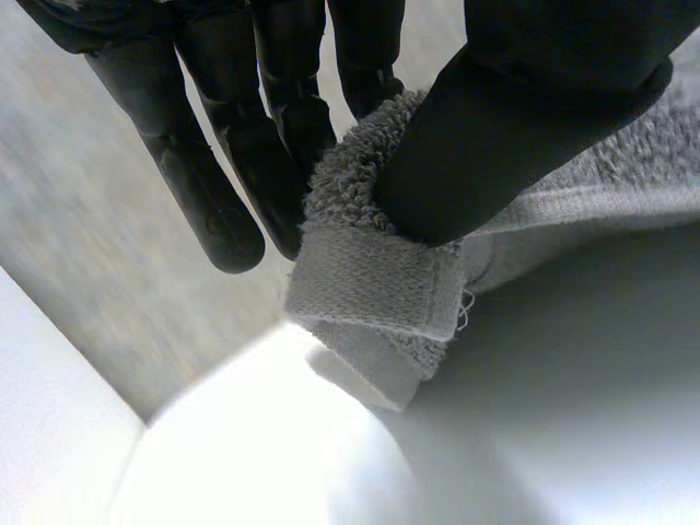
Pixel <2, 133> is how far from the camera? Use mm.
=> 510 mm
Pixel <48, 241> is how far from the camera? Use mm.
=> 540 mm
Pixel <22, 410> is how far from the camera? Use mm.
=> 415 mm
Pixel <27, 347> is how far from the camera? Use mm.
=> 476 mm
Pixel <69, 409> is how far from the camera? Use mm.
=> 471 mm
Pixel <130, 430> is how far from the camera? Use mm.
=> 545 mm
